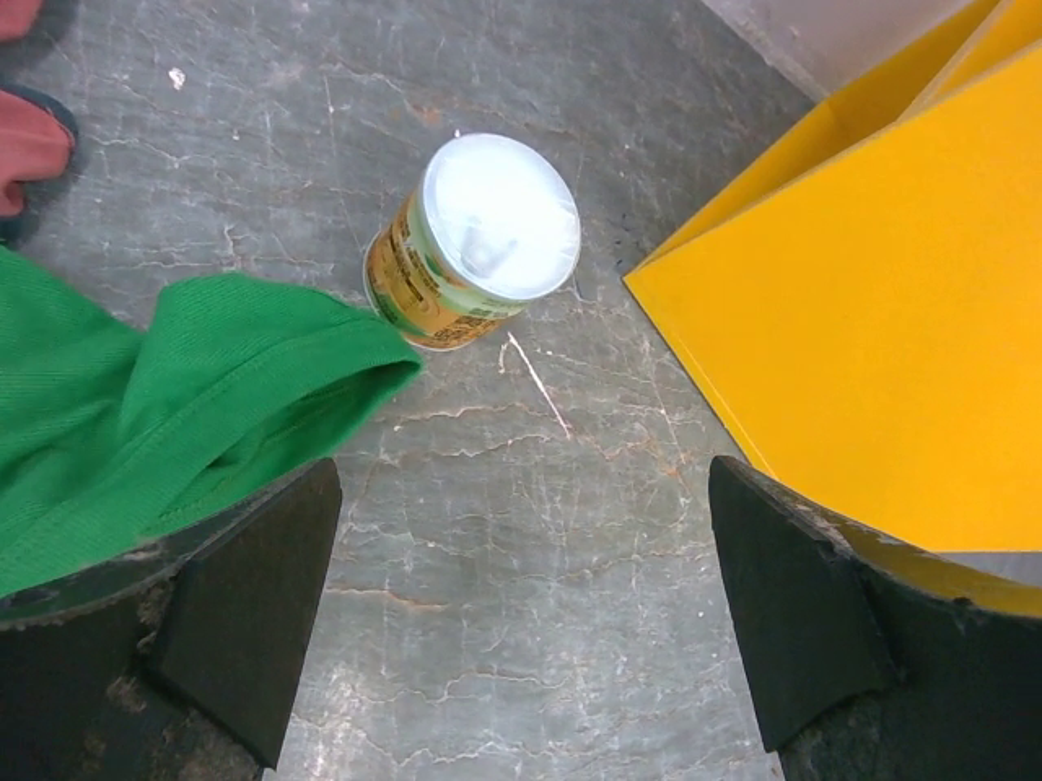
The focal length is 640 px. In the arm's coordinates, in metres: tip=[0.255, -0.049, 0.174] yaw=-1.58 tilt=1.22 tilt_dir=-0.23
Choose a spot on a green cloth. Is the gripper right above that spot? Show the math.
Green cloth: at (163, 407)
Spot straight below the gripper: (336, 521)
Error right in the picture ≈ -0.075 m
Error up in the picture ≈ 0.033 m
Picture right, in the arm's axes = (cos(yaw), sin(yaw)) = (cos(-1.58), sin(-1.58)) = (-0.009, -1.000)
Picture up, in the arm's axes = (-sin(yaw), cos(yaw)) = (1.000, -0.009)
Move = error right * picture right + error up * picture up = -0.075 * (-0.009, -1.000) + 0.033 * (1.000, -0.009) = (0.034, 0.075) m
New position = tip + move = (0.255, -0.049) + (0.034, 0.075) = (0.289, 0.026) m
Length of the move = sqrt(0.034^2 + 0.075^2) = 0.082 m
Lined up (within 0.02 m)? 0.082 >= 0.02, so no
